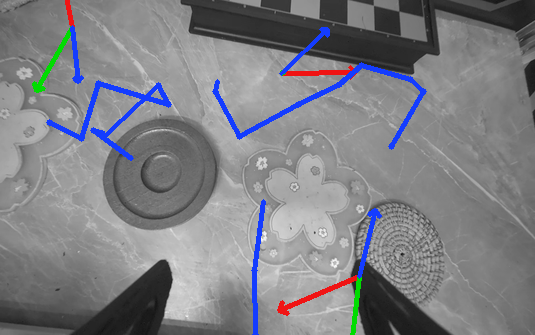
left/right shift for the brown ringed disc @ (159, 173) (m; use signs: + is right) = -0.105
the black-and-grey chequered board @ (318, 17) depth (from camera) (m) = 0.224
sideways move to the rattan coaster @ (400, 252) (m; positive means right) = 0.162
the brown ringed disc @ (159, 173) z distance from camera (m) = 0.200
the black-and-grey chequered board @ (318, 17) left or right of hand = right
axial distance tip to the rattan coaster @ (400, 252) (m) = 0.085
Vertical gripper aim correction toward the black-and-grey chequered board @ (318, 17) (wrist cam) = up
